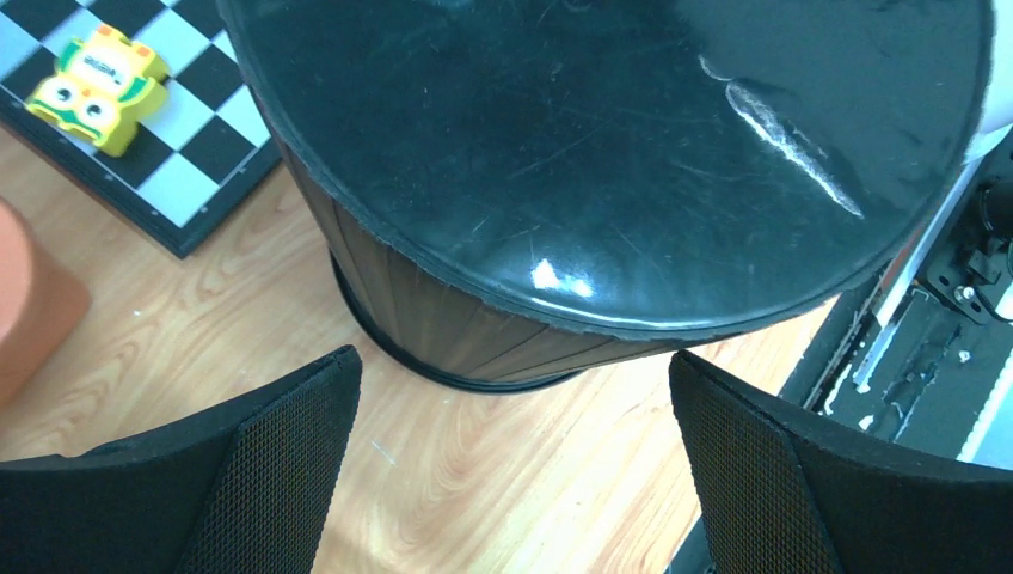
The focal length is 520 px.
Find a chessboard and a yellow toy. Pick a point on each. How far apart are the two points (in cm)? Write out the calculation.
Chessboard: pixel (202, 154), depth ≈ 33.5 cm
Yellow toy: pixel (103, 90), depth ≈ 31.1 cm
Gap across the image ≈ 5.7 cm
Depth gap = 33.5 − 31.1 = 2.4 cm
Straight-line distance = √(gap across the image² + depth gap²) = √(5.7² + 2.4²) = 6.2 cm
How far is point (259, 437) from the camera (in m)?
0.092
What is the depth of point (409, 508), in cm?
34.6
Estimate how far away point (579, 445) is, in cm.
36.9
